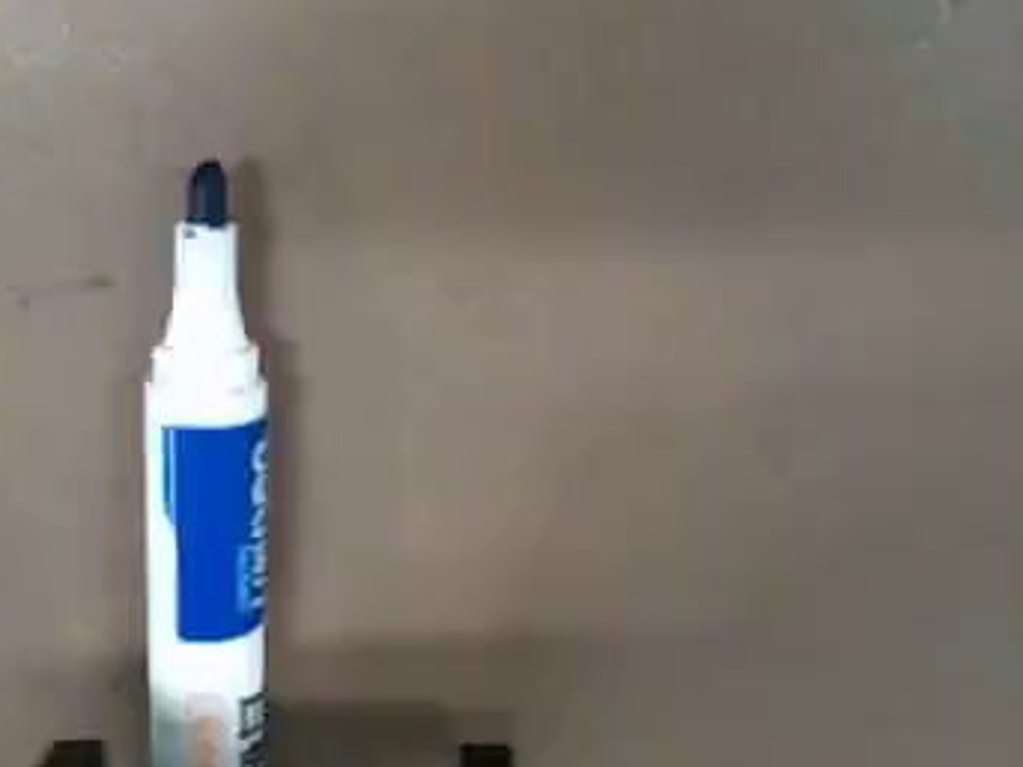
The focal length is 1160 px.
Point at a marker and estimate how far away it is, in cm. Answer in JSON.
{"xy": [213, 649], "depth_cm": 14.3}
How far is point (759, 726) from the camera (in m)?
0.158
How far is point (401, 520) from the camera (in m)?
0.154
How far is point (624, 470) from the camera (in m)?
0.149
